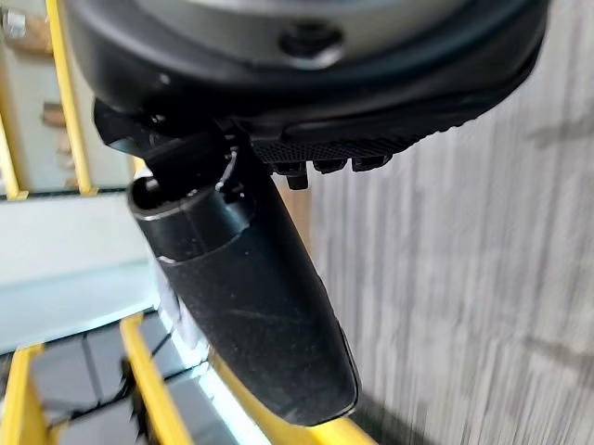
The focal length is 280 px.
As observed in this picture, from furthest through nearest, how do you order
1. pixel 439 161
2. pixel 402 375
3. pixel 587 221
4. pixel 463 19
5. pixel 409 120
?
pixel 402 375
pixel 439 161
pixel 587 221
pixel 409 120
pixel 463 19

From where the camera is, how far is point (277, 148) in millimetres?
85

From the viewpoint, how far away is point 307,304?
0.260ft

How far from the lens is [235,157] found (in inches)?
2.71

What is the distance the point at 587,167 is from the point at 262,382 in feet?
2.11

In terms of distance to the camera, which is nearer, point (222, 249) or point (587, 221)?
point (222, 249)

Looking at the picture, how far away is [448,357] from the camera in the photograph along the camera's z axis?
0.71 metres

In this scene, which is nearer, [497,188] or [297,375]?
[297,375]

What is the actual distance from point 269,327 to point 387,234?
0.77 m

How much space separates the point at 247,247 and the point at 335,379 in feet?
0.17

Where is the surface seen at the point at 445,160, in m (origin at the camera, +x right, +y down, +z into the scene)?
(0.340, -0.165, 0.637)

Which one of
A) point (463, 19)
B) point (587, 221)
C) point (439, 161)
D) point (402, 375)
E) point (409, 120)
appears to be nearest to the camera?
point (463, 19)

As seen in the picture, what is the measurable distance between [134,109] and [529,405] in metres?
0.83

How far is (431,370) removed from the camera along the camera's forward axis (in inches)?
29.81

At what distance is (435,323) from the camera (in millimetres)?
724

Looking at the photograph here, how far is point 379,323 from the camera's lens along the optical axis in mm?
876

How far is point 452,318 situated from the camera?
0.69 m

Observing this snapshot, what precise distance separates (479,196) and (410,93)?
652 millimetres

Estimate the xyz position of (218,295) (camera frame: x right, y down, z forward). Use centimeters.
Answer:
(-1.9, 1.5, 6.7)

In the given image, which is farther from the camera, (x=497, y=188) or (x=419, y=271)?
(x=419, y=271)

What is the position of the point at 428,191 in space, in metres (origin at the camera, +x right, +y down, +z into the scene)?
(0.322, -0.103, 0.683)

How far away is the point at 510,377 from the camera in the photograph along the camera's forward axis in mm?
601
